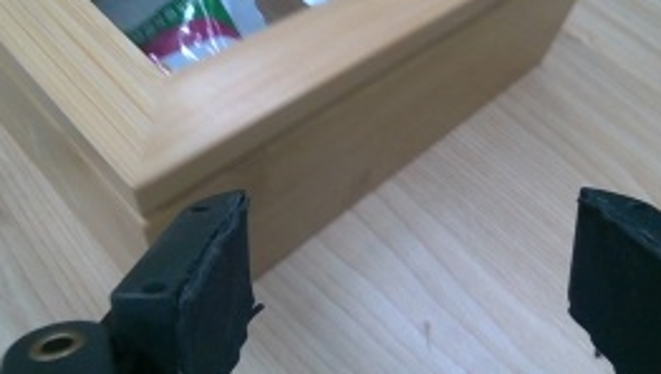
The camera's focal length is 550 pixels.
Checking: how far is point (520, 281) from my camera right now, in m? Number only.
0.213

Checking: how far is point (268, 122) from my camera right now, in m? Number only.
0.134

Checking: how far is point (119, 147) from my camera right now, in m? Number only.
0.120

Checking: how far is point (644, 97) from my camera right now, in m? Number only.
0.285

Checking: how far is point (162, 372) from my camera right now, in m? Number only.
0.068

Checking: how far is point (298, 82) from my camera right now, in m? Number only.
0.139

